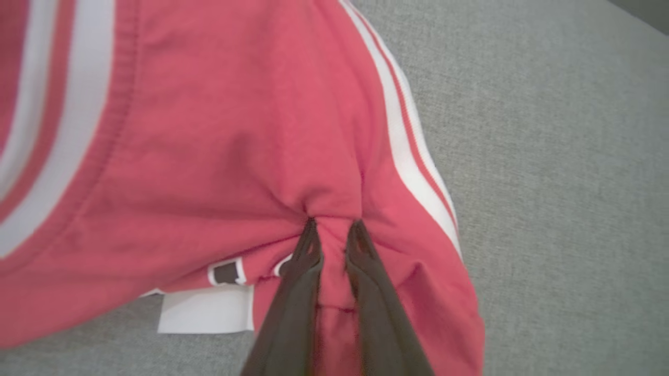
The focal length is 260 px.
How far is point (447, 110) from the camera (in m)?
0.119
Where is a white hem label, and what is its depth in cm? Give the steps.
Position in the image: (204, 313)
Opposite edges: (161, 309), (250, 309)
Span in pixels = 250 − 161 = 89 px
Physical span ≈ 3.4 cm
Distance = focal length × physical span / span in pixels = 260 × 3.4 / 89 = 9.9 cm
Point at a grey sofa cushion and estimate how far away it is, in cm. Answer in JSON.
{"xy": [549, 208], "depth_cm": 12.3}
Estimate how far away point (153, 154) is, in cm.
9.5
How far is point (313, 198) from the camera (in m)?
0.092
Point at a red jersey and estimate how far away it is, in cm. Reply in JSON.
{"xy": [209, 130], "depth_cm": 9.7}
